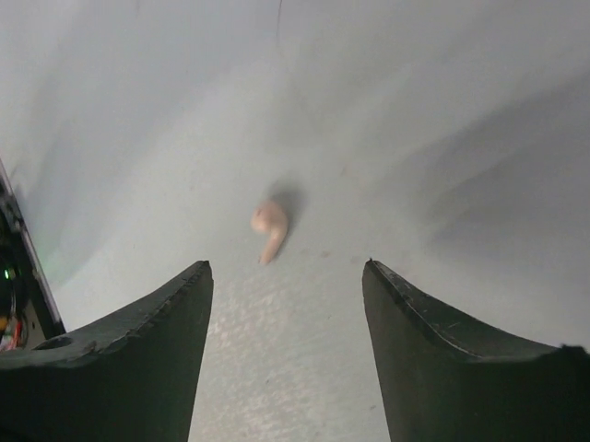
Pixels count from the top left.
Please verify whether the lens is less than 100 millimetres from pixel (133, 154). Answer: no
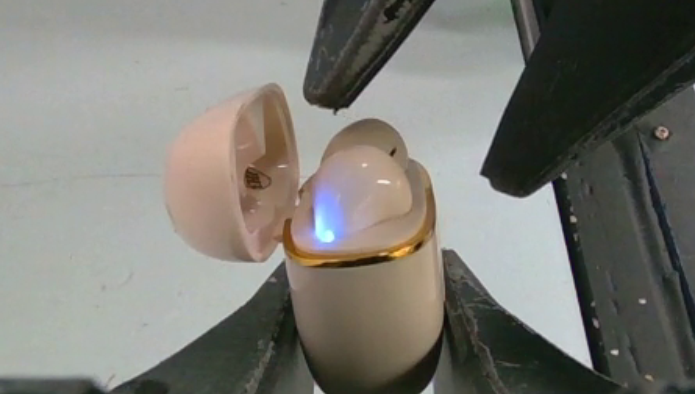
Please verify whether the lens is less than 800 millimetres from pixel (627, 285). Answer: yes
